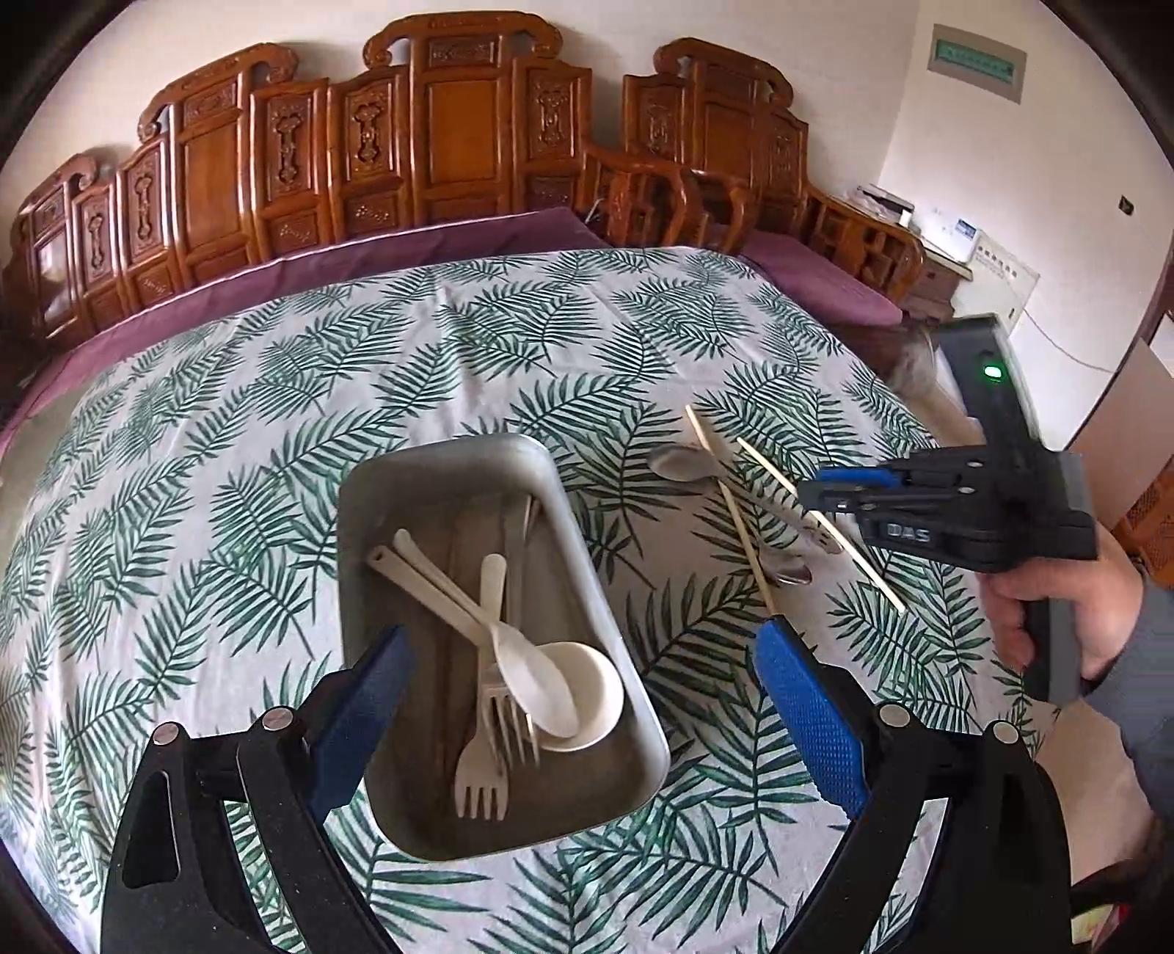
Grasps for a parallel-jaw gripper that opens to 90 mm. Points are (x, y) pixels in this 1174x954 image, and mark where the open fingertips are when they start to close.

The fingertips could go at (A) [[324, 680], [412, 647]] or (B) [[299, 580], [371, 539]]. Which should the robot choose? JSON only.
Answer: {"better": "A", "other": "off_balance"}

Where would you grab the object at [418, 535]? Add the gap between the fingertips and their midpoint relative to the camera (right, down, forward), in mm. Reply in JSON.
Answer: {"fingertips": [[433, 653], [542, 628]], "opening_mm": 60, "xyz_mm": [-52, 75, 226]}

